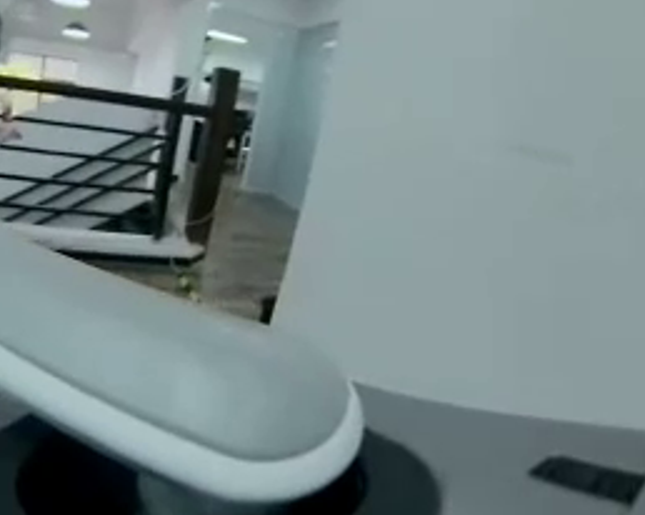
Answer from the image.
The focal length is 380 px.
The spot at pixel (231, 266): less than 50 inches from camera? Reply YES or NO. NO.
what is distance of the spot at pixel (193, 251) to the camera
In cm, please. Around 231.0 centimeters.
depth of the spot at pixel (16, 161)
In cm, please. Around 165.4 centimeters.
